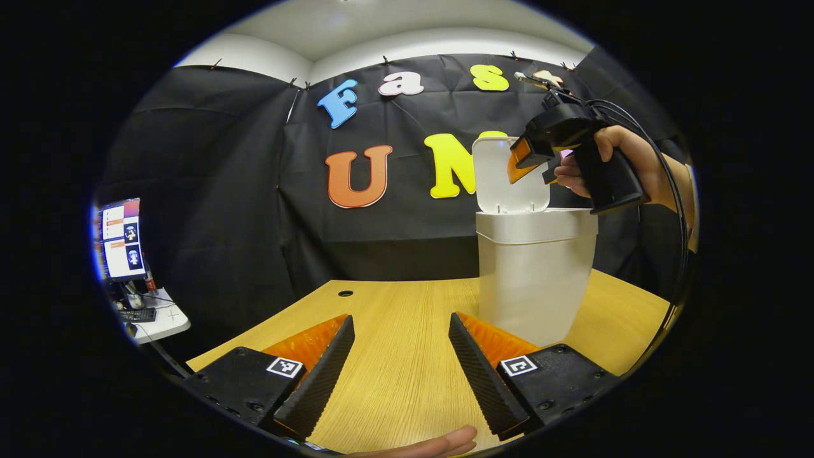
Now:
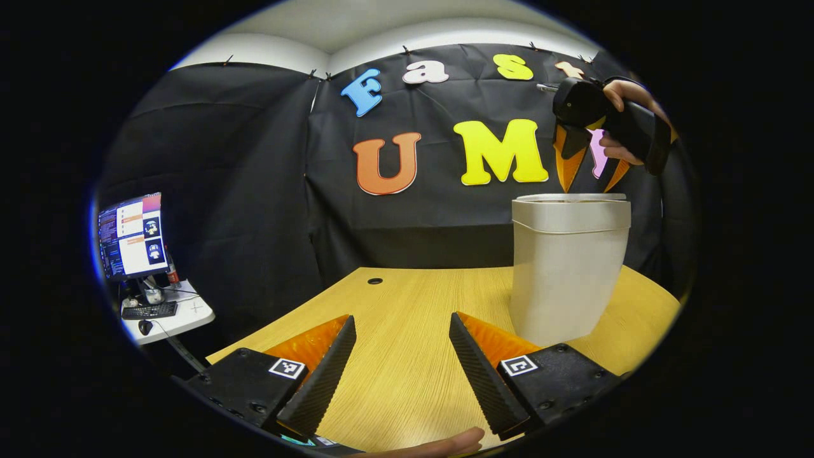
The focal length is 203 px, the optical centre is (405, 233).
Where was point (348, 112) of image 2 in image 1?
[323, 123]
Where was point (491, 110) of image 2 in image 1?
[462, 122]
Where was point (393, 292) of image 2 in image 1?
[363, 303]
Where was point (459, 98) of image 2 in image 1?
[432, 111]
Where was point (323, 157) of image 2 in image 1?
[296, 168]
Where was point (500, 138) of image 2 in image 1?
[469, 151]
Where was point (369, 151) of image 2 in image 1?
[341, 163]
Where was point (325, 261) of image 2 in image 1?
[297, 273]
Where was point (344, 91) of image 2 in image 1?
[321, 102]
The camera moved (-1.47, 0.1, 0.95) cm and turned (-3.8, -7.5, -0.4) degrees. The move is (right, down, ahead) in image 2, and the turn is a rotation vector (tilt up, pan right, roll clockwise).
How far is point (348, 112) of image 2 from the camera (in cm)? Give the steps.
Same point in image 1: (323, 123)
Lens distortion: too large to triangulate
Depth by eye ≈ 78.2 cm
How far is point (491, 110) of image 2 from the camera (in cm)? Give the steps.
Same point in image 1: (462, 122)
Lens distortion: too large to triangulate
Depth by eye ≈ 60.7 cm
